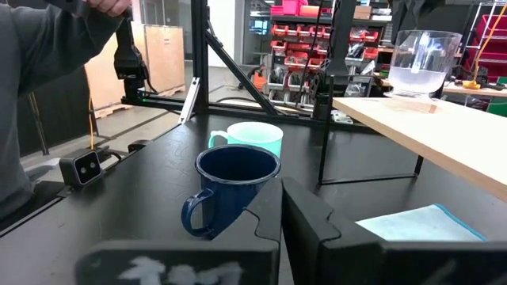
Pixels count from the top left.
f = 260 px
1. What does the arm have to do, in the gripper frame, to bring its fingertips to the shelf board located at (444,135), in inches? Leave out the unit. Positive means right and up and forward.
+7.1, -1.1, +5.8
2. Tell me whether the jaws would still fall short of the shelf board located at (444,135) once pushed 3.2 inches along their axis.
yes
